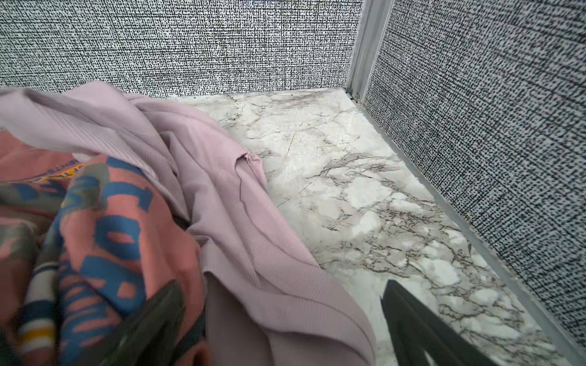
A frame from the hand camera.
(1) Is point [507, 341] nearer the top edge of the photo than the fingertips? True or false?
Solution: False
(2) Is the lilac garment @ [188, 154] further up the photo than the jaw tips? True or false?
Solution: True
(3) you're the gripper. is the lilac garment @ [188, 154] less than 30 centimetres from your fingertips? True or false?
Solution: True
